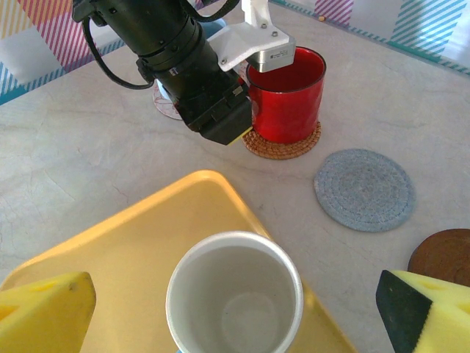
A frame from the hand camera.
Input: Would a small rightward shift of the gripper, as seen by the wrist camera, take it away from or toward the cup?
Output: toward
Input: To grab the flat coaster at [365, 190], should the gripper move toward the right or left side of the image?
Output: right
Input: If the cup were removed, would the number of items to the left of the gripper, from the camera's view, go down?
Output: no
